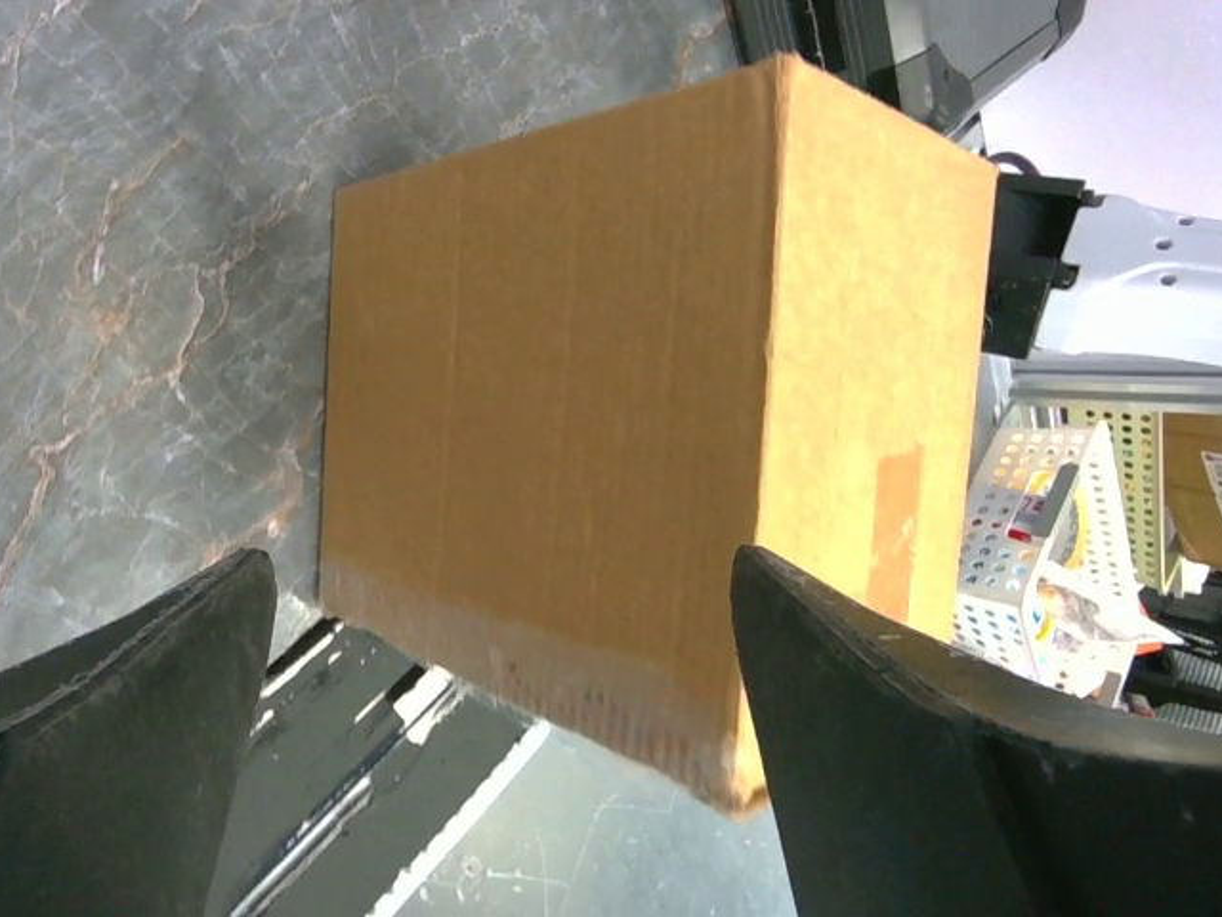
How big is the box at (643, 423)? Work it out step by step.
Physical size ≈ 15.5 cm
Opposite edges: (612, 747), (675, 91)
Apparent size = √((675 − 612)² + (747 − 91)²) = 659 px
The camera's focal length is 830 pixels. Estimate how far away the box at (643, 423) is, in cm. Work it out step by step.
Depth = focal length × physical size ÷ apparent size = 830 × 15.5 ÷ 659 = 19.5 cm
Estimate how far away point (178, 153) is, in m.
0.27
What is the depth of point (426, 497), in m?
0.26
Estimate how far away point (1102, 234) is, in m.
0.37
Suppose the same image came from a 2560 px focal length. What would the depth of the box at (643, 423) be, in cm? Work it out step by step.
Depth = focal length × physical size ÷ apparent size = 2560 × 15.5 ÷ 659 = 60.2 cm
